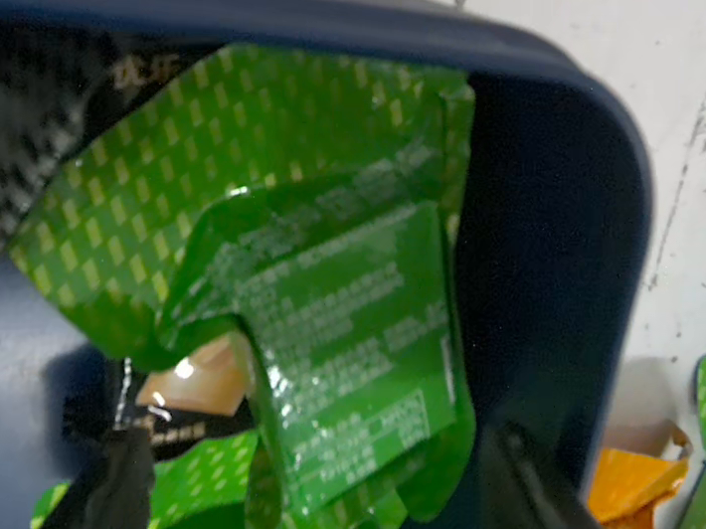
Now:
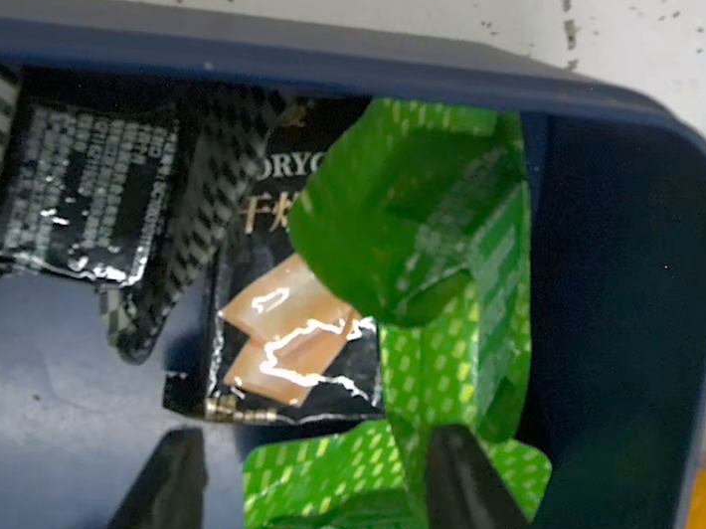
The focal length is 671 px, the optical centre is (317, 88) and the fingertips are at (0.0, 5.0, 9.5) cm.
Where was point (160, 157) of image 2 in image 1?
out of view
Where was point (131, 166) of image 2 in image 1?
out of view
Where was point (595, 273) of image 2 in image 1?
[480, 252]
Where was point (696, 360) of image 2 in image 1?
[602, 339]
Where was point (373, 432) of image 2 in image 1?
[215, 449]
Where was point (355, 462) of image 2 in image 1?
[193, 480]
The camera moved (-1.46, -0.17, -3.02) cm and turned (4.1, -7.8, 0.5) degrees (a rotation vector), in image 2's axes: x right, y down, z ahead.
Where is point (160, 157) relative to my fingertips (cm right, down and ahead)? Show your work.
Same point in image 1: out of view, so can't triangulate
Estimated depth ≈ 11.9 cm
Right of the camera = (x - centre x) × depth / focal length = (160 - 317) × 11.9 / 671 = -2.8 cm
Down from the camera = (y - centre y) × depth / focal length = (157 - 88) × 11.9 / 671 = 1.2 cm
From the fingertips = (right, down, depth) - fingertips = (-2.8, 1.2, 11.9) - (0.0, 5.0, 9.5) = (-2.8, -3.8, 2.4) cm
Is that point where the fingertips would close? no
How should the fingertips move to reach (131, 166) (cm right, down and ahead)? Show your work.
Same point in image 1: out of view, so can't triangulate
Estimated depth ≈ 11.8 cm
Right of the camera = (x - centre x) × depth / focal length = (131 - 317) × 11.8 / 671 = -3.3 cm
Down from the camera = (y - centre y) × depth / focal length = (166 - 88) × 11.8 / 671 = 1.4 cm
From the fingertips = (right, down, depth) - fingertips = (-3.3, 1.4, 11.8) - (0.0, 5.0, 9.5) = (-3.3, -3.6, 2.3) cm
Is that point where the fingertips would close? no
